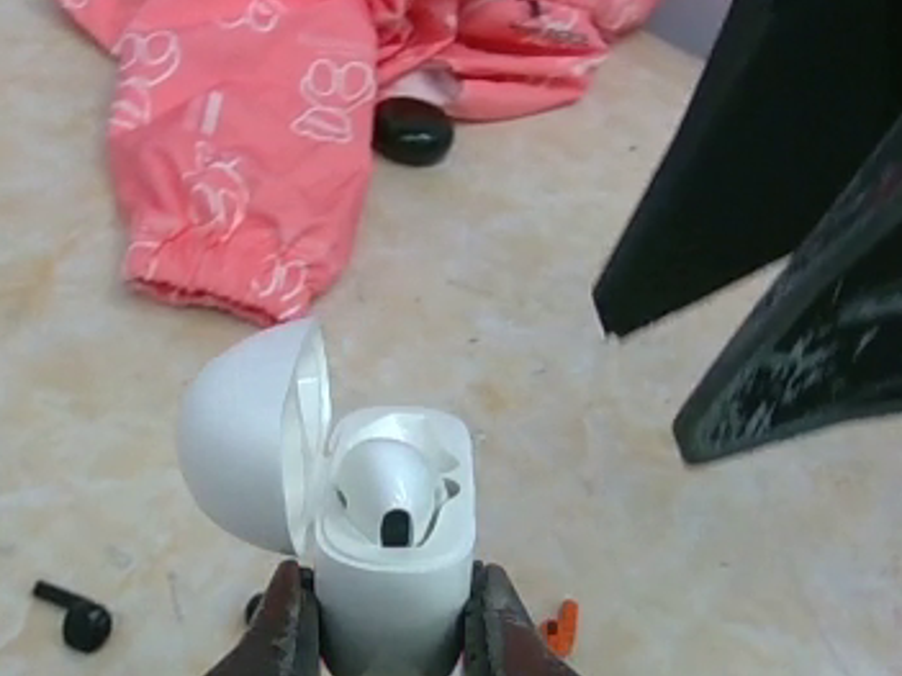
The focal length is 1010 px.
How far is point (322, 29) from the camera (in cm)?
55.0
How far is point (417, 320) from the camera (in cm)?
46.6
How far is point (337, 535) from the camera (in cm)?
12.2
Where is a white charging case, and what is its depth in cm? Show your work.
Pixel: (260, 445)
Endpoints: (236, 344), (459, 627)
Span in pixels = √((459 - 236)² + (627 - 344)²) = 360 px
Actual span ≈ 4.7 cm
Depth = focal length · actual span / span in pixels = 1010 · 4.7 / 360 = 13.2 cm
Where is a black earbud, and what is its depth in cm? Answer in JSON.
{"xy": [88, 620], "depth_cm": 31.9}
